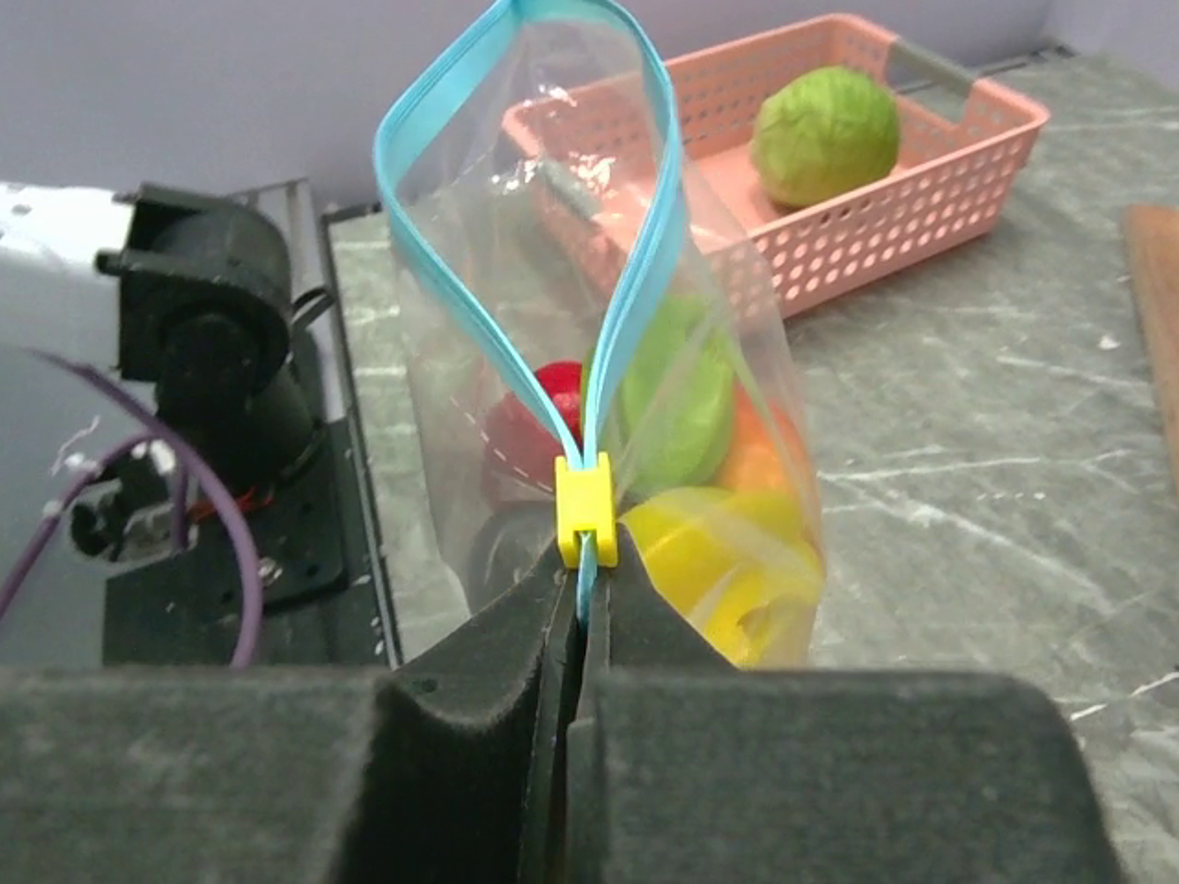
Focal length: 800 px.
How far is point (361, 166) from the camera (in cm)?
65.1
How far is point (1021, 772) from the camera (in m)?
0.031
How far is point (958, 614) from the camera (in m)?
0.363
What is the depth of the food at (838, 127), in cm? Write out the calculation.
Actual span ≈ 9.5 cm
Edges: (754, 161), (895, 105)
Apparent span = √((895 - 754)² + (161 - 105)²) = 152 px
Depth = focal length · actual span / apparent span = 800 · 9.5 / 152 = 50.0 cm
